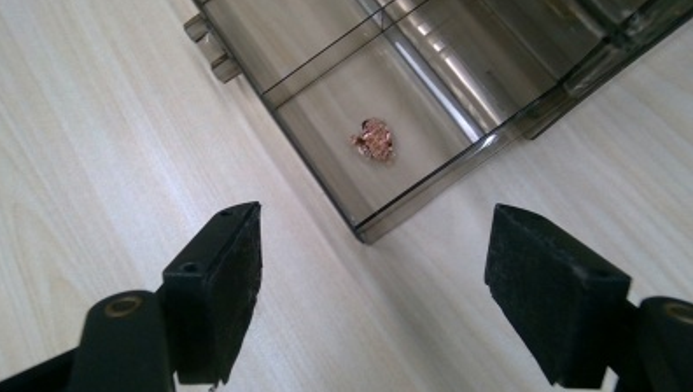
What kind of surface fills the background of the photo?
A pale wood-grain surface

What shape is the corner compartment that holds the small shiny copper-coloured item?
Rectangular

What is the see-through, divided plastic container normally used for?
It is used for storing and sorting small items.

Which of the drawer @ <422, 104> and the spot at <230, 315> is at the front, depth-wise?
Looks like the spot at <230, 315>.

